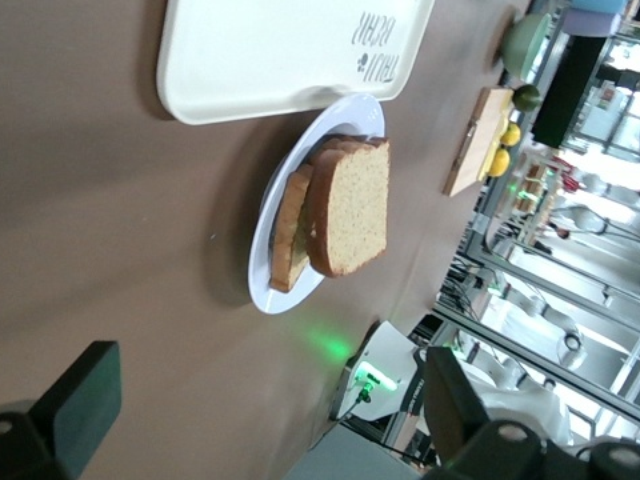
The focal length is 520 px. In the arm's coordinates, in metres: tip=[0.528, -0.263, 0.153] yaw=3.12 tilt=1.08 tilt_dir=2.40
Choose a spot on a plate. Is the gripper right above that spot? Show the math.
Plate: pixel (356, 116)
Going straight down, the gripper lands at: (4, 189)
Error right in the picture ≈ 0.279 m
Error up in the picture ≈ -0.108 m (measured in the arm's xy plane; from this camera angle, the point appears above the landing spot)
Picture right, in the arm's axes = (cos(yaw), sin(yaw)) = (cos(3.12), sin(3.12)) = (-1.000, 0.022)
Picture up, in the arm's axes = (-sin(yaw), cos(yaw)) = (-0.022, -1.000)
Move = error right × picture right + error up × picture up = 0.279 × (-1.000, 0.022) + (-0.108) × (-0.022, -1.000) = (-0.277, 0.114) m
Target = tip + move = (0.528, -0.263) + (-0.277, 0.114) = (0.251, -0.149) m
Distance to move = √((-0.277)² + 0.114²) = 0.300 m
Lined up (within 0.02 m)? 0.300 ≥ 0.02, so no
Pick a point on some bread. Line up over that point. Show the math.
Bread: pixel (291, 260)
Going straight down, the gripper lands at: (4, 189)
Error right in the picture ≈ 0.158 m
Error up in the picture ≈ -0.178 m
Picture right, in the arm's axes = (cos(yaw), sin(yaw)) = (cos(3.12), sin(3.12)) = (-1.000, 0.022)
Picture up, in the arm's axes = (-sin(yaw), cos(yaw)) = (-0.022, -1.000)
Move = error right × picture right + error up × picture up = 0.158 × (-1.000, 0.022) + (-0.178) × (-0.022, -1.000) = (-0.154, 0.181) m
Target = tip + move = (0.528, -0.263) + (-0.154, 0.181) = (0.374, -0.082) m
Distance to move = √((-0.154)² + 0.181²) = 0.238 m
Lined up before moving (within 0.02 m)? 0.238 ≥ 0.02, so no
